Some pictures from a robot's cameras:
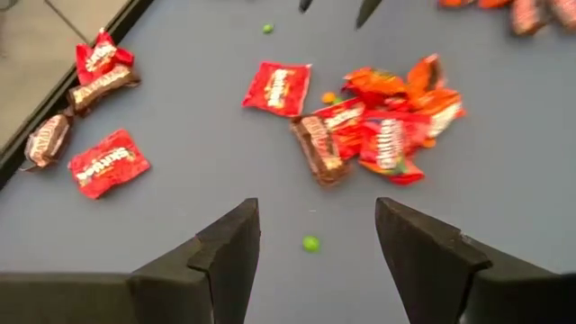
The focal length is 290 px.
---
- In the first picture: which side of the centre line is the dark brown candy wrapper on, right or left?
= left
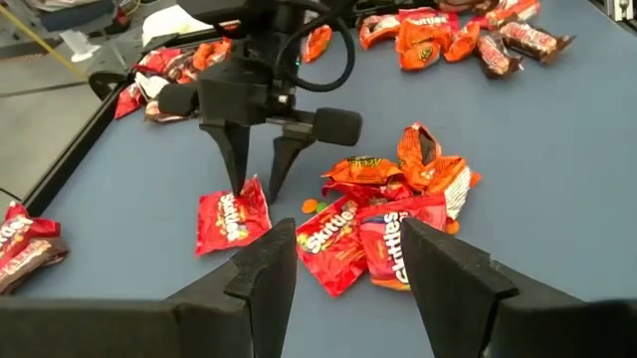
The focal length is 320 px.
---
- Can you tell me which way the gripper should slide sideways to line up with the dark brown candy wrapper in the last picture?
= right
